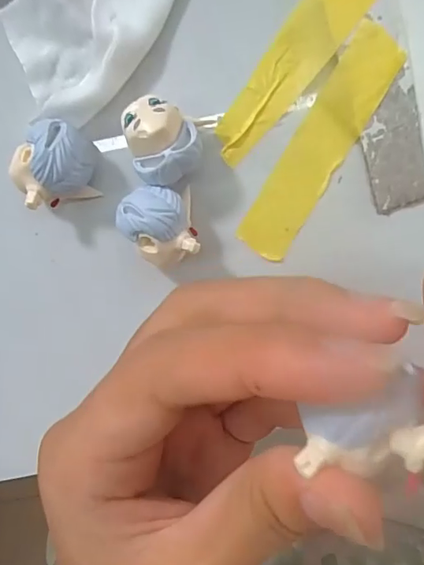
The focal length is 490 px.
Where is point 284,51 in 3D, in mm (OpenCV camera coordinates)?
(25, -79, 173)

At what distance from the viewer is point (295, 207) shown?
18.1cm

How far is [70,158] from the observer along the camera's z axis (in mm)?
156

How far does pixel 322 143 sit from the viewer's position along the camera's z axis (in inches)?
6.98

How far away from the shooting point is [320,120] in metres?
0.176

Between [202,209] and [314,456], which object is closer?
[314,456]

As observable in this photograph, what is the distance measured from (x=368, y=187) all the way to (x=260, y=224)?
0.041 meters

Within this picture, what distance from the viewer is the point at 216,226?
0.180 m

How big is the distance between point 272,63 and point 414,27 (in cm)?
4.7

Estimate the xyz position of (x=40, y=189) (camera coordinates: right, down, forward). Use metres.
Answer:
(-0.056, -0.031, 0.160)

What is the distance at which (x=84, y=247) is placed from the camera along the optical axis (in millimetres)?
181

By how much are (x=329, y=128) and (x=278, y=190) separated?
0.027m

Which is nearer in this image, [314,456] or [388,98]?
[314,456]

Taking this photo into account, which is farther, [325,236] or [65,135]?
[325,236]

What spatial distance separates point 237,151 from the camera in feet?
0.581

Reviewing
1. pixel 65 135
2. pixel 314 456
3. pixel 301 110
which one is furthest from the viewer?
pixel 301 110

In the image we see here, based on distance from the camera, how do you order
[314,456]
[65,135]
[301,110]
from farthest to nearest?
[301,110] > [65,135] > [314,456]

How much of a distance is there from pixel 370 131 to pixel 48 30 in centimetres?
11.4

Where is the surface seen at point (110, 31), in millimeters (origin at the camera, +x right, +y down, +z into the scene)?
(-33, -81, 161)

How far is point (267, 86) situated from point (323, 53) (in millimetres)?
21

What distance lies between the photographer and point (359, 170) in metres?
0.179

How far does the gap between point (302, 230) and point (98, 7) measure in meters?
0.102

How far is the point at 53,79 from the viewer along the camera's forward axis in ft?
0.556
